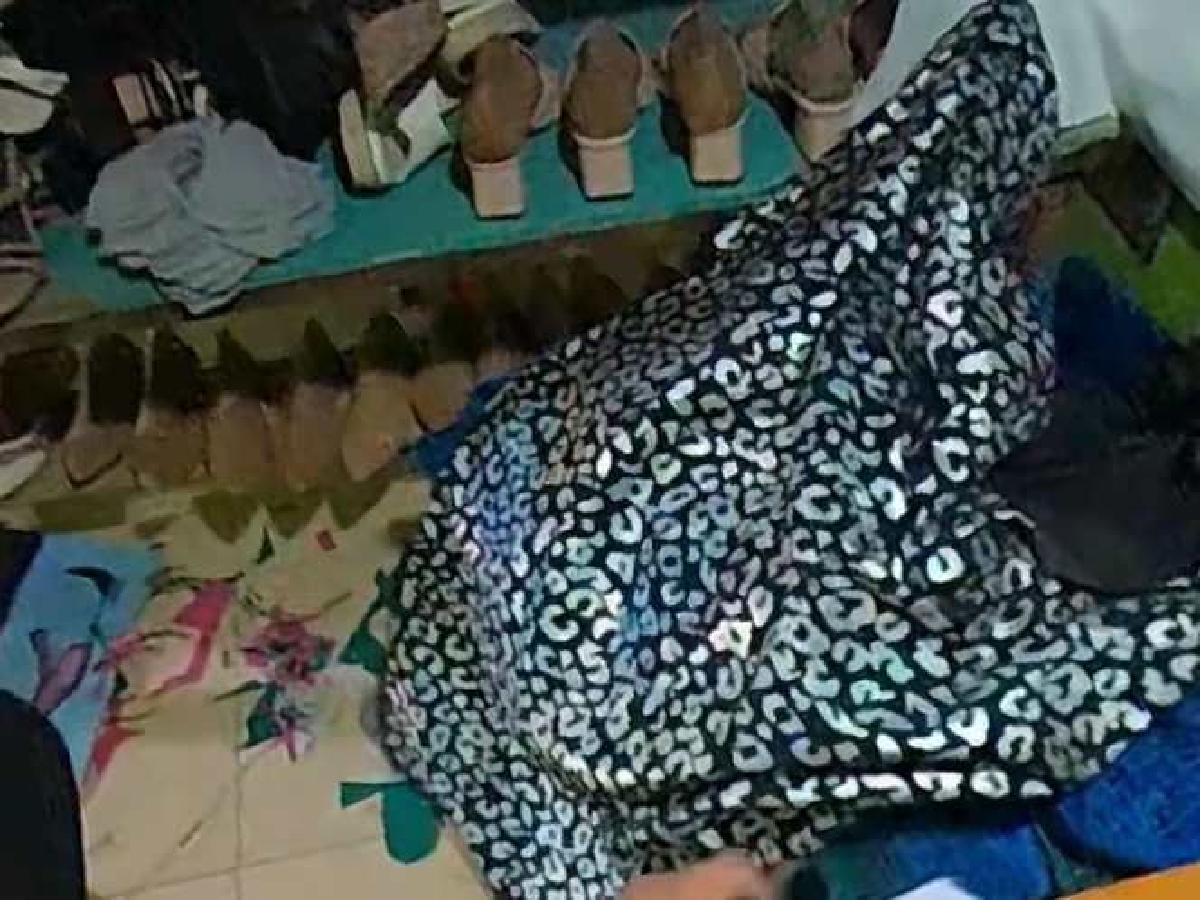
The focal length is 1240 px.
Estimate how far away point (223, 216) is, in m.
1.077
